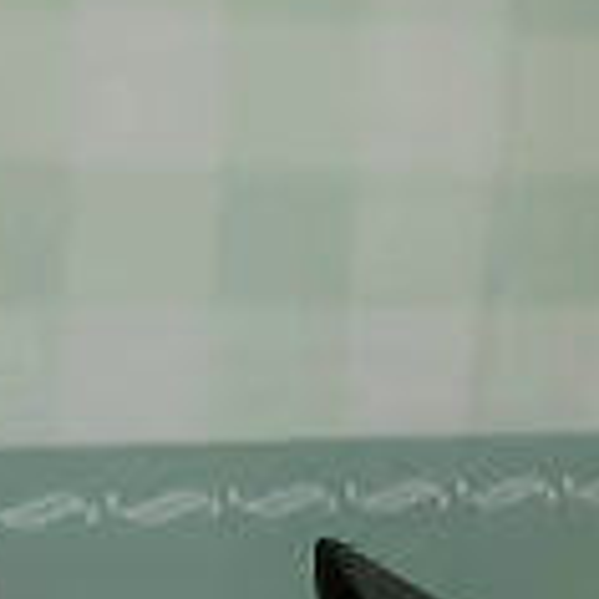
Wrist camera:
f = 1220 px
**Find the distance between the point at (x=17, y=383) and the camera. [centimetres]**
30.8 centimetres, roughly.

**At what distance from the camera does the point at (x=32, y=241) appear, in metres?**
The point at (x=32, y=241) sits about 0.302 metres away.

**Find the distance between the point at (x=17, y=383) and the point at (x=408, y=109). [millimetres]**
125 millimetres

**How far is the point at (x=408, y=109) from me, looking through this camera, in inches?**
Roughly 13.0 inches from the viewpoint.

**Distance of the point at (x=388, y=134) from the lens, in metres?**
About 0.328 metres from the camera.

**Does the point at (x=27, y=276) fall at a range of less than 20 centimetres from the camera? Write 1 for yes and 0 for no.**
0

